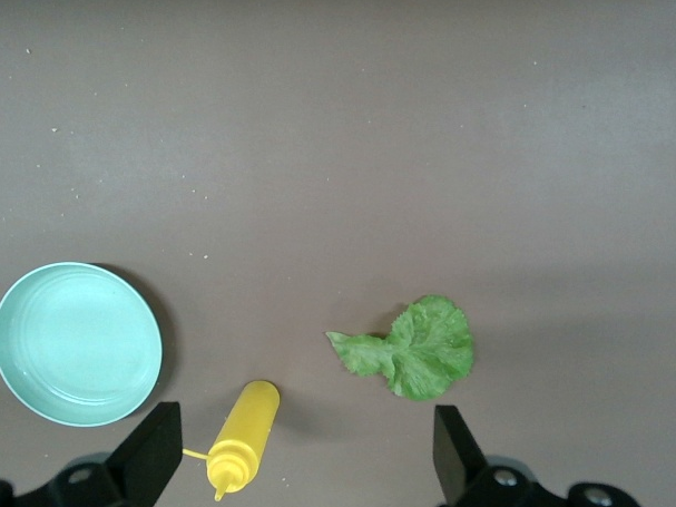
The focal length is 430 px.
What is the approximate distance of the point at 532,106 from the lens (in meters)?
0.477

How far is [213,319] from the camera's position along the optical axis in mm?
516

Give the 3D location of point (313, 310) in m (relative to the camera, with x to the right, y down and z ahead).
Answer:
(-0.029, 0.067, 0.512)

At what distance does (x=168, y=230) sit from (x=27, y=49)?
0.829 ft

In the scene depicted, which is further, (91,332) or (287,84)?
(91,332)

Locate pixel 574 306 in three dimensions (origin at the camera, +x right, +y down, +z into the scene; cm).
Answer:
(27.8, 6.3, 50.3)

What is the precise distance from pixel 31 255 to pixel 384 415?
1.533ft

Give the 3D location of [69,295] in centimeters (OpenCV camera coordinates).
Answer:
(-32.0, 5.0, 51.0)

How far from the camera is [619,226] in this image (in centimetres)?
49.0

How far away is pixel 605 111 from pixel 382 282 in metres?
0.313

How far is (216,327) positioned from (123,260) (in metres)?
0.136

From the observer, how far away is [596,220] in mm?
490

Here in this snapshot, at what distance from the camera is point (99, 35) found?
480mm

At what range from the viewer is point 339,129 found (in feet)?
1.592

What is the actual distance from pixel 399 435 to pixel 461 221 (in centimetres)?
27.2

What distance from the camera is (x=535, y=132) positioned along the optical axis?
480 mm

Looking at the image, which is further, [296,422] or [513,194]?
[296,422]

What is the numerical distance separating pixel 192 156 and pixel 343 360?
0.970ft

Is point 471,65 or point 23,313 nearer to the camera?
point 471,65

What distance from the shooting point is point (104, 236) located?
507mm

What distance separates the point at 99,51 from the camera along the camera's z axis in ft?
1.581
